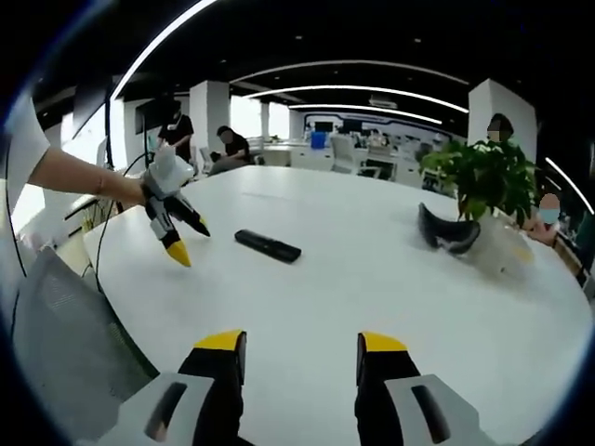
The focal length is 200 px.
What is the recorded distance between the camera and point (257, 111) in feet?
12.172

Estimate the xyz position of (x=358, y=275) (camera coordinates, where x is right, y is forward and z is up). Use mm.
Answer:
(99, 310, -62)

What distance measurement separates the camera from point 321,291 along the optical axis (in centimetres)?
27.9

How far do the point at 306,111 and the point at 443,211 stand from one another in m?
5.131

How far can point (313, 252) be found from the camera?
14.54 inches

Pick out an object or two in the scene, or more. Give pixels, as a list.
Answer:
- potted plant (483, 181)

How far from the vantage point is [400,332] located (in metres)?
0.208

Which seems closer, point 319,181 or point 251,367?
point 251,367

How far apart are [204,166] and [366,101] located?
389.0 centimetres

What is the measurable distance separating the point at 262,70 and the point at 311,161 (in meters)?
1.884

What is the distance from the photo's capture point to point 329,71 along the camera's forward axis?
2.406 meters

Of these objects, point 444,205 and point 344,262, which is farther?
point 444,205

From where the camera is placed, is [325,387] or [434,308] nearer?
[325,387]

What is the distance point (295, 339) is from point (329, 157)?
7.544 feet

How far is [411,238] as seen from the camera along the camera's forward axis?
426mm

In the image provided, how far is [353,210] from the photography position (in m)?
0.563

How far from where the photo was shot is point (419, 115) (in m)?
3.223

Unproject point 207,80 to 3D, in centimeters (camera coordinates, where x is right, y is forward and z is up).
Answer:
(-138.7, 204.3, 241.2)
